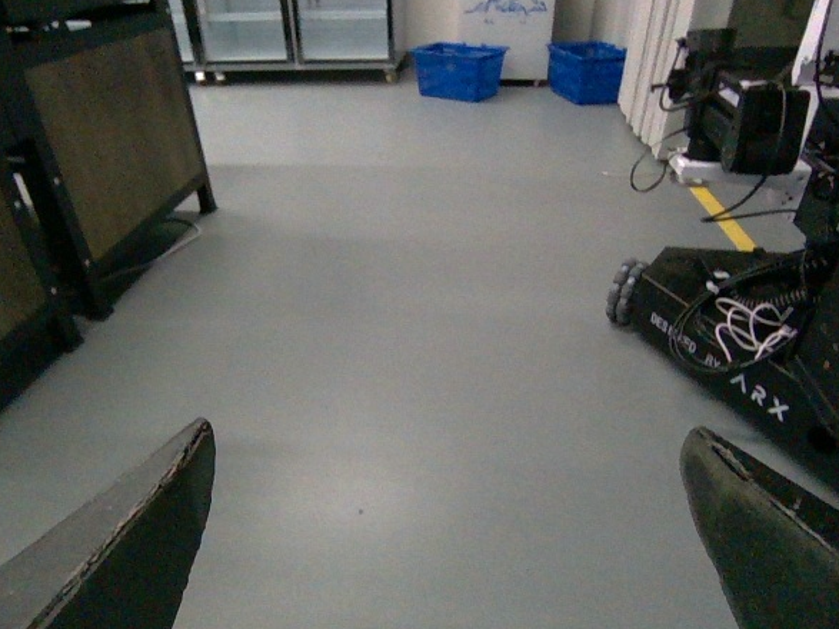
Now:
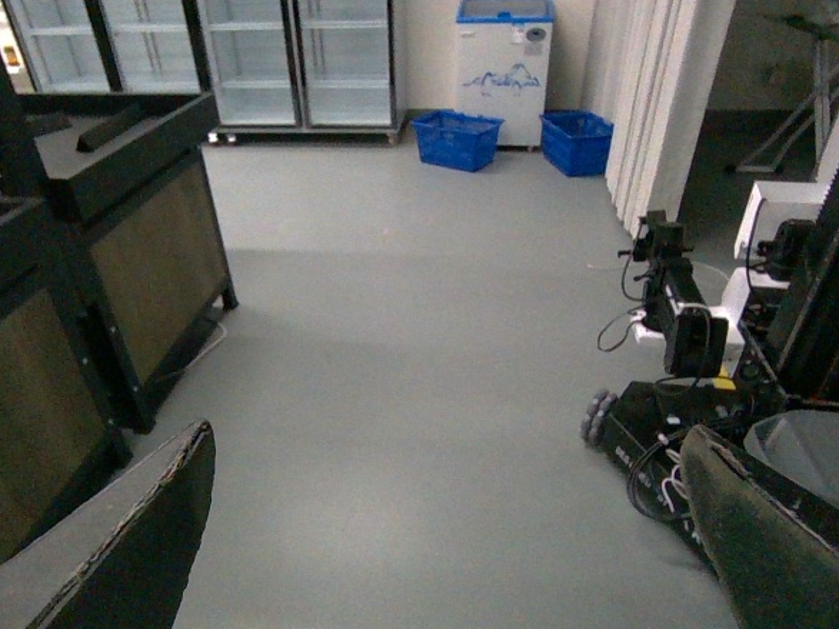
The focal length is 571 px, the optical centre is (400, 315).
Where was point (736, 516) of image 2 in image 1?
on the gripper
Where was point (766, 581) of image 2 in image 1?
on the gripper
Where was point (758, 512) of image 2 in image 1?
on the gripper
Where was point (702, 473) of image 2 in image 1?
on the gripper
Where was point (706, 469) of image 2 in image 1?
on the gripper
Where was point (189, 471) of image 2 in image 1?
on the gripper
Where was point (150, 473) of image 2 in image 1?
on the gripper
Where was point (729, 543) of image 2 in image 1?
on the gripper
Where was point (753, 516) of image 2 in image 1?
on the gripper
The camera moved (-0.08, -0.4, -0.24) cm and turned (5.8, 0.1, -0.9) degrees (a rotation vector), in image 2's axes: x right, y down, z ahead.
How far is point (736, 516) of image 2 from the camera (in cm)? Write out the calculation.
In image 1: it moves with the camera, so can't triangulate
Estimated depth ≈ 8.5 cm
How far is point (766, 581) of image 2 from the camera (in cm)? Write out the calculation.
In image 1: it moves with the camera, so can't triangulate
Estimated depth ≈ 8.0 cm
